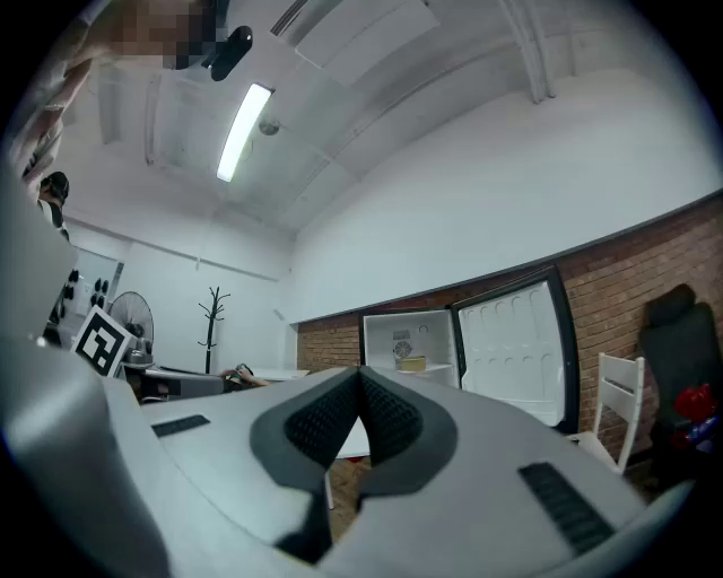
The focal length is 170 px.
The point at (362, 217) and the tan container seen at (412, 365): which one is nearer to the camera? tan container seen at (412, 365)
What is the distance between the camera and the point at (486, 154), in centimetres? 94.2
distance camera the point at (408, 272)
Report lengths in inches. 49.6
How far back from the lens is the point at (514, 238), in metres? 0.799
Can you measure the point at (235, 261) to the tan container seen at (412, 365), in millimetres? 2541
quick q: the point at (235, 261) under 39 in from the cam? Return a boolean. false
